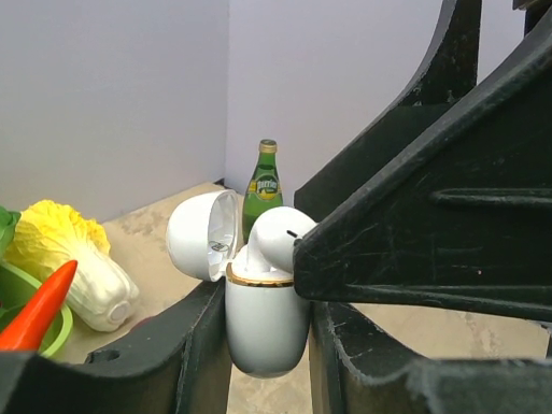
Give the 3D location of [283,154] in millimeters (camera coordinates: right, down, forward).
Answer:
(16, -108, 861)

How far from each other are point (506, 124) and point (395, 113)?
0.304 ft

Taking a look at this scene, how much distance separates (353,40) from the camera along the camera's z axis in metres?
0.69

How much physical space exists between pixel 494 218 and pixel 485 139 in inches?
0.66

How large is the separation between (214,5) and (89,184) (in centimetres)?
40.0

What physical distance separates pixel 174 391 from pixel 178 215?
49 millimetres

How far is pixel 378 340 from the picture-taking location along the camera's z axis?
0.270 feet

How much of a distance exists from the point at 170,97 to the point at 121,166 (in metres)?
0.16

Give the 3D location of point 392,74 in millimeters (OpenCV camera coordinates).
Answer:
(188, -214, 668)

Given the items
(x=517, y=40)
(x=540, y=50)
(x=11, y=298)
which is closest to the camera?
(x=540, y=50)

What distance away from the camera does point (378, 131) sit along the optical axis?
0.17 metres

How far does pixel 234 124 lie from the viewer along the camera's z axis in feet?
3.02

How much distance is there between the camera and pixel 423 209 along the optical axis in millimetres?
87

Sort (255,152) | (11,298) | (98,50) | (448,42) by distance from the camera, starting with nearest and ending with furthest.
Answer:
(448,42), (11,298), (98,50), (255,152)

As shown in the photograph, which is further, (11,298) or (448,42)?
(11,298)

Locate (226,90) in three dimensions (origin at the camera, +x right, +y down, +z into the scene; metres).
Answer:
(-0.104, -0.246, 0.893)

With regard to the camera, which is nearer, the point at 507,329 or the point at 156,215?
the point at 507,329

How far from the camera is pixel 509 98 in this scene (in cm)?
7.8

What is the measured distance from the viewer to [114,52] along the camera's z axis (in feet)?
2.17

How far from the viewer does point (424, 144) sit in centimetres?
8.5

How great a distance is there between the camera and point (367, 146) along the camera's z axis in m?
0.17

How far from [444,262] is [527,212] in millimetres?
20

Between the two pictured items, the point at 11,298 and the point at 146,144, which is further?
the point at 146,144
